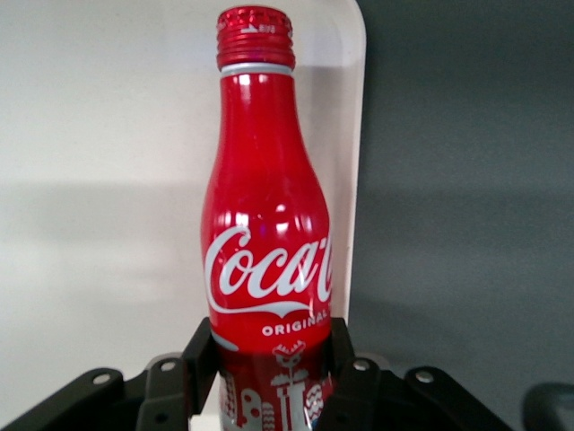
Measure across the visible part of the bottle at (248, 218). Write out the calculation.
Actual span ≈ 4.3 cm
Endpoints: (202, 219), (328, 218)
Span in the image = √((328 - 202)² + (219 - 218)²) = 126 px
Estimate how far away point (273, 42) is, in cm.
11.0
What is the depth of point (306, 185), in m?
0.114
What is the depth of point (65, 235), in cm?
18.8
